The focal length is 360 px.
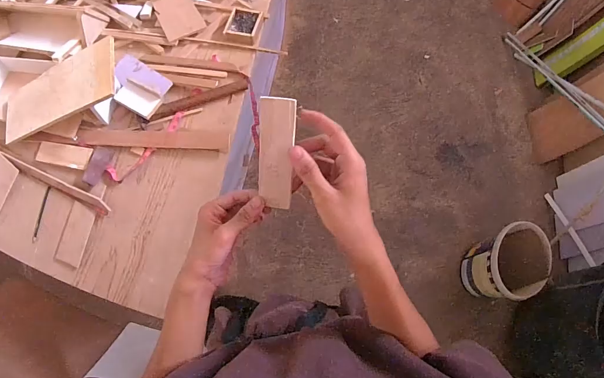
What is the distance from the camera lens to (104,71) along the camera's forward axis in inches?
29.02

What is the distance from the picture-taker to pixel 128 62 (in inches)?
35.88

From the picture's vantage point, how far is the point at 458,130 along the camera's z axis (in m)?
1.788

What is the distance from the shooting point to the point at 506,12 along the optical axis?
1.983 metres

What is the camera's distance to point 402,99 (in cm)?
183.1

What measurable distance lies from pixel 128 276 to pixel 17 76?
0.723m

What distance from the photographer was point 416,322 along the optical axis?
40.8cm

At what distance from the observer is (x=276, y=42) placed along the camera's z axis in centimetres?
187.8

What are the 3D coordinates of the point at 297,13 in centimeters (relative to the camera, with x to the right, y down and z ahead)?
(-0.6, -104.3, 197.4)

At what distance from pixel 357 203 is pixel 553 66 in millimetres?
2256

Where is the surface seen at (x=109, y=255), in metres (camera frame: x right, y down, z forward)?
(-0.458, 0.178, 0.777)

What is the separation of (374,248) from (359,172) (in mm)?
84

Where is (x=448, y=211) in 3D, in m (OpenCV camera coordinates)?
(0.720, 0.128, 1.669)

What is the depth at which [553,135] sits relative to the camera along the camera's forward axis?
1713 millimetres

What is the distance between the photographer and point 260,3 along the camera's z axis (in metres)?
1.024

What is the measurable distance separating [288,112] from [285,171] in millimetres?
66
